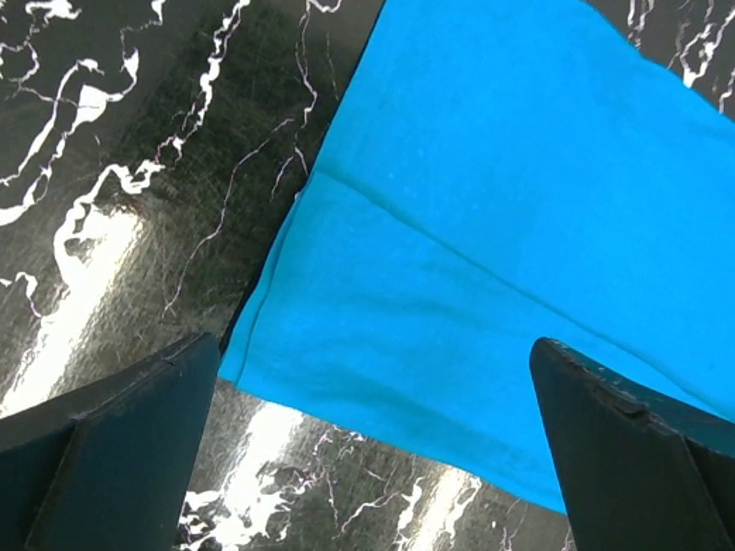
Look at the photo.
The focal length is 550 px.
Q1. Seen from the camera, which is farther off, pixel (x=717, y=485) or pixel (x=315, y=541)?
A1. pixel (x=315, y=541)

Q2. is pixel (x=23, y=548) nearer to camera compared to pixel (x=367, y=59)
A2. yep

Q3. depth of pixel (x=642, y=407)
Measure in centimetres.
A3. approx. 9.3 cm

